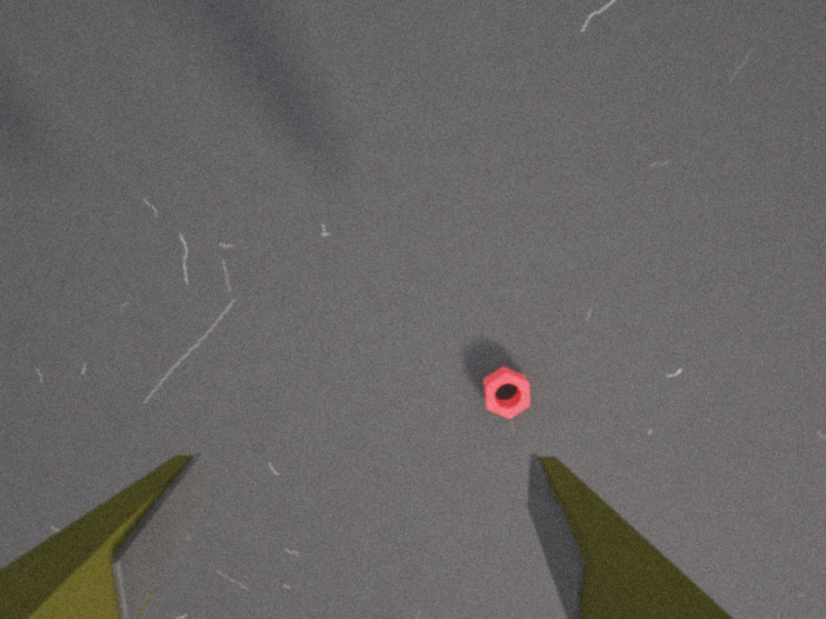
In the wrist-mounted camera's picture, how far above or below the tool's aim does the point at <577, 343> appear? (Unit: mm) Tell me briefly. Offset is 16mm up.
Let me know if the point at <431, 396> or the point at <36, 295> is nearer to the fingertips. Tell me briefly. The point at <431, 396> is nearer.
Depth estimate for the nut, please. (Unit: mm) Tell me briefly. That's 163mm.
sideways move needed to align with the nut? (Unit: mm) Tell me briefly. Just about 42mm to the right.
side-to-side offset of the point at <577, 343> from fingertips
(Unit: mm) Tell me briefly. Close to 62mm to the right.
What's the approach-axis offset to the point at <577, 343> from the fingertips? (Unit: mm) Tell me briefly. 50mm.
